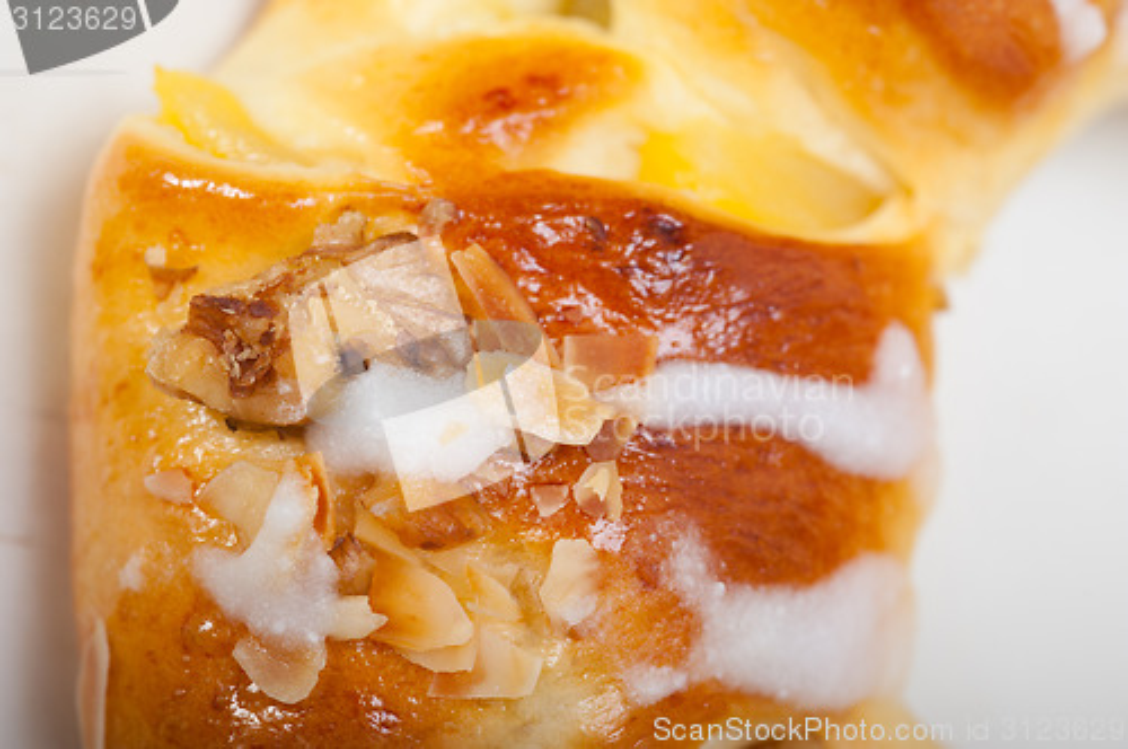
The walnut piece near (312, 323) has a depth from the camera of 4.9in.
By my estimate, the point at (659, 170) is 5.6in from the camera.
The distance between the lens and the point at (984, 635) is 6.5in.
The white icing drizzle near (804, 407) is at a depth of 5.4in.
The scene depth at the point at (486, 312) is 5.0in.
The point at (878, 589) has a depth from the camera of 5.6in.
